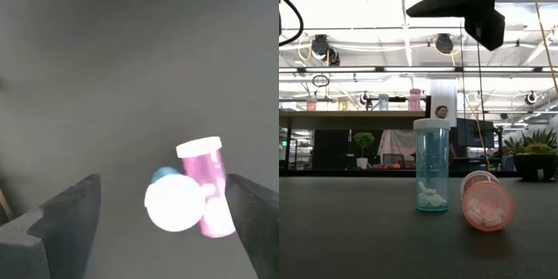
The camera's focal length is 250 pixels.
1. How much further along its pointing direction must the tool tip go to reach the level of the white cap at pixel column 174, row 203? Report lengths in millimeters. A rough figure will do.
approximately 5 mm
2. For the white cap at pixel column 174, row 203, give the up-or-down offset from the gripper's boresight in the wrist image. Report lengths in millimeters. A rough figure will do.
down: 12 mm
